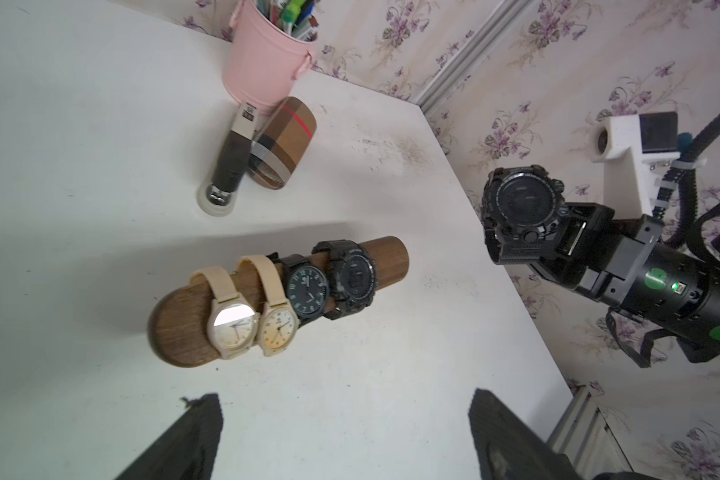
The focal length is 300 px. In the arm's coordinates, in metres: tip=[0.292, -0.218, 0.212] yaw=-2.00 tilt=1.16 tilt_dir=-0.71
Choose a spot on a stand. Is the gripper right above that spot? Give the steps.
Stand: at (387, 258)
Spot straight below the gripper: (211, 439)
Error right in the picture ≈ 0.124 m
Error up in the picture ≈ 0.154 m
Picture right, in the arm's axes = (cos(yaw), sin(yaw)) = (cos(-2.00), sin(-2.00)) = (-0.416, -0.909)
Picture up, in the arm's axes = (-sin(yaw), cos(yaw)) = (0.909, -0.416)
Move = error right × picture right + error up × picture up = 0.124 × (-0.416, -0.909) + 0.154 × (0.909, -0.416) = (0.088, -0.177) m
New position = tip + move = (0.292, -0.218) + (0.088, -0.177) = (0.380, -0.395) m
Distance to move = √(0.088² + (-0.177)²) = 0.198 m
Lined up (within 0.02 m)? 0.198 ≥ 0.02, so no
